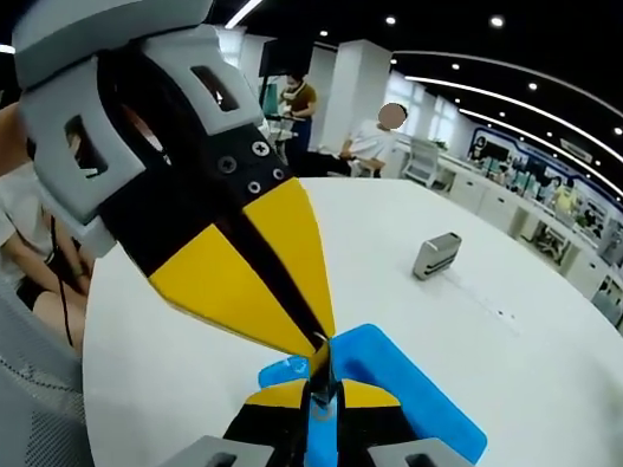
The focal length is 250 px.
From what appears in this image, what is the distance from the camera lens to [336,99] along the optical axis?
3.264 metres

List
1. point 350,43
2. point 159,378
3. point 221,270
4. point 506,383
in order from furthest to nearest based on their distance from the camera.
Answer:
point 350,43 > point 506,383 > point 159,378 > point 221,270

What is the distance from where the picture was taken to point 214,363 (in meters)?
0.213

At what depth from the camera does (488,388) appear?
204mm

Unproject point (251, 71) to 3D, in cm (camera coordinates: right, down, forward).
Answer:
(-97.6, -261.5, 332.7)

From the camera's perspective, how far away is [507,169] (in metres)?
3.328

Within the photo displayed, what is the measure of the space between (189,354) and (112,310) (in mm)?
133

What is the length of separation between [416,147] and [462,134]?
3543mm

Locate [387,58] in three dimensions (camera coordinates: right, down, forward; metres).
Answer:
(1.102, -2.715, 3.020)

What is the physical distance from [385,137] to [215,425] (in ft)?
7.033

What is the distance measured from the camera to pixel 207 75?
0.225 feet

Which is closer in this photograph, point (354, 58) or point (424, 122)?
point (354, 58)

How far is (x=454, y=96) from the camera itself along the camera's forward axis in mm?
4171

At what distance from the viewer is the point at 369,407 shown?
0.069m

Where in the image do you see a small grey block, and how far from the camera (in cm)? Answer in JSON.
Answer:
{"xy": [436, 254], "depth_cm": 36.9}

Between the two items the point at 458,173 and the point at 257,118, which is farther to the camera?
the point at 458,173

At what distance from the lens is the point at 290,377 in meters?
0.182

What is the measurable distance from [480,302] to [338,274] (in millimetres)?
263
